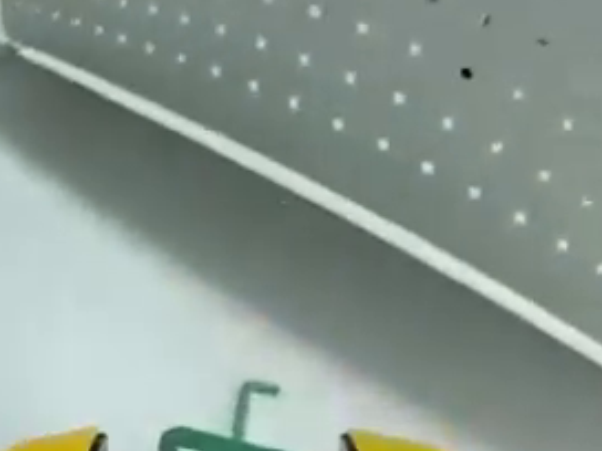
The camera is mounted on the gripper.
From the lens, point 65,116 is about 28 cm away.
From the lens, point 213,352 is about 18 cm away.
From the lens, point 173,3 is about 24 cm away.
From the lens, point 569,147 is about 18 cm away.
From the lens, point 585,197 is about 19 cm away.
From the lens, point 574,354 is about 22 cm away.
